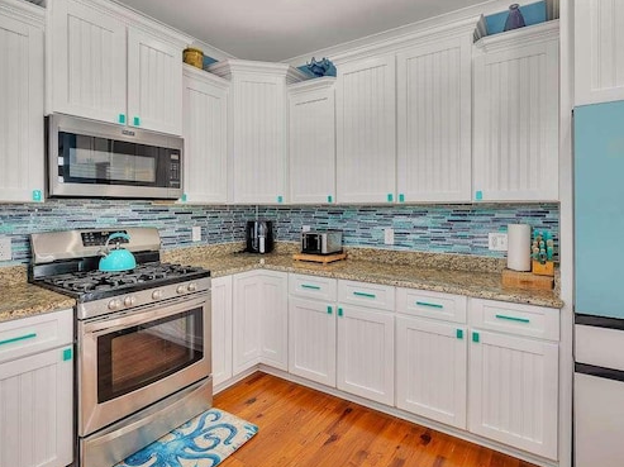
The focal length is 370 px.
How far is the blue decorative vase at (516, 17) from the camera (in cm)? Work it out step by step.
Edges: (514, 3), (514, 29)
True size ≈ 16.6 cm
Apparent size = 29 - 3 = 26 px
Distance = focal length * true size / apparent size = 370 * 16.6 / 26 = 236.2 cm
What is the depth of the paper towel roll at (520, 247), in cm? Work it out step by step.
Edges: (519, 224), (518, 271)
True size ≈ 28.8 cm
Apparent size = sqrt((519 - 518)^2 + (271 - 224)^2) = 47 px
Distance = focal length * true size / apparent size = 370 * 28.8 / 47 = 226.7 cm
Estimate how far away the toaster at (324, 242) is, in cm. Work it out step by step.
Edges: (301, 242), (343, 242)
True size ≈ 35.8 cm
Apparent size = 343 - 301 = 42 px
Distance = focal length * true size / apparent size = 370 * 35.8 / 42 = 315.4 cm
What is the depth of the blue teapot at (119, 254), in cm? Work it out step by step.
Edges: (117, 232), (117, 272)
True size ≈ 25.7 cm
Apparent size = 272 - 232 = 40 px
Distance = focal length * true size / apparent size = 370 * 25.7 / 40 = 237.7 cm
